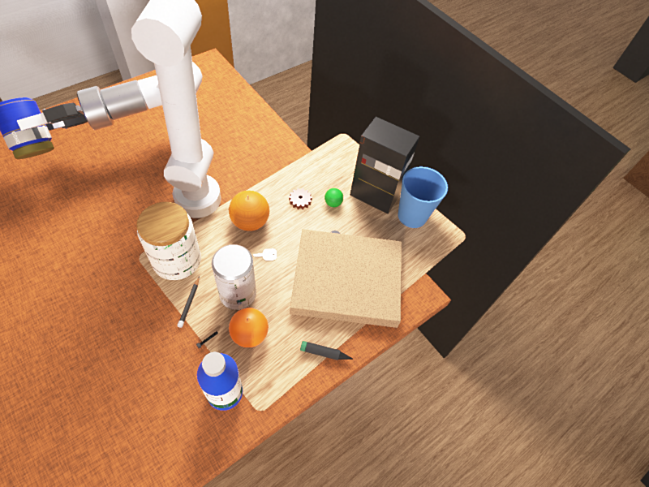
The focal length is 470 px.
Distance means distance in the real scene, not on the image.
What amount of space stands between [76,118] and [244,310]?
51.0cm

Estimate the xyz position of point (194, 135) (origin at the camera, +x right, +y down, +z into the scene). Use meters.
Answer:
(-0.217, -0.179, 0.777)

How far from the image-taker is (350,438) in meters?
1.564

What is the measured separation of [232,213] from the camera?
0.880m

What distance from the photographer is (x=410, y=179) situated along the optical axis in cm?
92.6

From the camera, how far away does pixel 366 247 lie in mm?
889

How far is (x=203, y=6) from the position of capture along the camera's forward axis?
1695 millimetres

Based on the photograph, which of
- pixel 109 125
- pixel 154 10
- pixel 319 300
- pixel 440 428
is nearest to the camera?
pixel 154 10

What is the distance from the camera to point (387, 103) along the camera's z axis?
50.77 inches

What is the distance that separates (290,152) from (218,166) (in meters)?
0.163

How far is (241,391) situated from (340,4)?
1.029 meters

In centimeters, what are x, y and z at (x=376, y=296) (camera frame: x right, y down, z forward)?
(9.4, 9.5, 83.6)

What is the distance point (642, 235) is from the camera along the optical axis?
6.968ft

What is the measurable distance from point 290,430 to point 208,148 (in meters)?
1.069

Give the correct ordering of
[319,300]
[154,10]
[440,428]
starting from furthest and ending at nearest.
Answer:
[440,428] > [319,300] > [154,10]

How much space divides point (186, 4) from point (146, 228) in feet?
1.119

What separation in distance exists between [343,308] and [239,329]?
183mm

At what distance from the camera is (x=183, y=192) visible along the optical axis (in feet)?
2.956

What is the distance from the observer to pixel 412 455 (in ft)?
5.085

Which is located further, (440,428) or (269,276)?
(440,428)

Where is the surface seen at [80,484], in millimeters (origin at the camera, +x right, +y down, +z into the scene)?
(-351, 348, 673)
